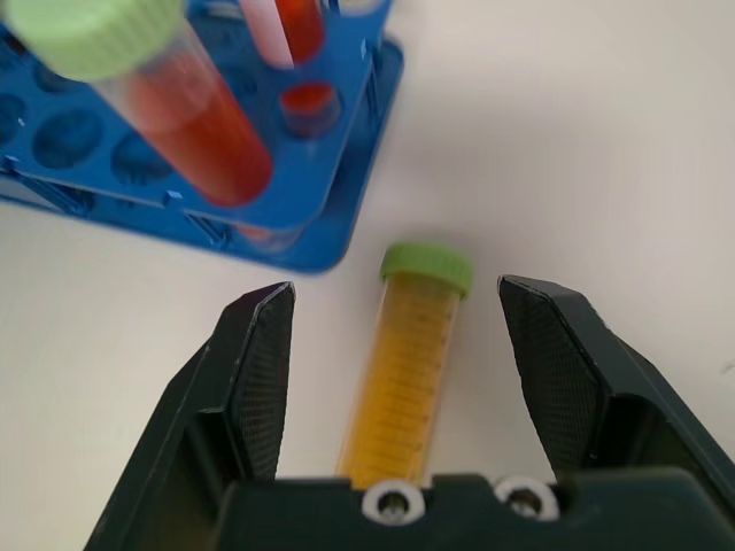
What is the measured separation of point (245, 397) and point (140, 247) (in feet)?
0.545

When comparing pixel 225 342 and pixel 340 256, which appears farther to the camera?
pixel 340 256

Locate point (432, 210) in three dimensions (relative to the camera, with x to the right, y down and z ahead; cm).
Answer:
(3.1, -2.8, 19.8)

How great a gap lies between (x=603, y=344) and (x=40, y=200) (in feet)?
0.771

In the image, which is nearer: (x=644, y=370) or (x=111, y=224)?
(x=644, y=370)

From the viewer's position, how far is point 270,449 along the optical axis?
0.077 m

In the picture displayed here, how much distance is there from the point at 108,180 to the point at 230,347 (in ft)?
0.405

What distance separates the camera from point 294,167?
15.8 cm

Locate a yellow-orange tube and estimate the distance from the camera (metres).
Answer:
(412,374), 0.160 metres

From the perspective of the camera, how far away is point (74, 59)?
88 mm

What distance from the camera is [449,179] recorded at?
0.202 metres

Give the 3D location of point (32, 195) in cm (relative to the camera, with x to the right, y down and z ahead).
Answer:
(-14.9, -3.6, 20.2)

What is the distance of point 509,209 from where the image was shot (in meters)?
0.194

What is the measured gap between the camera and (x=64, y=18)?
8.4cm

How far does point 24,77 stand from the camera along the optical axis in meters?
0.186

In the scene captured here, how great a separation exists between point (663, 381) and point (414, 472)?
102 mm

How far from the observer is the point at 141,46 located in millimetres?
92
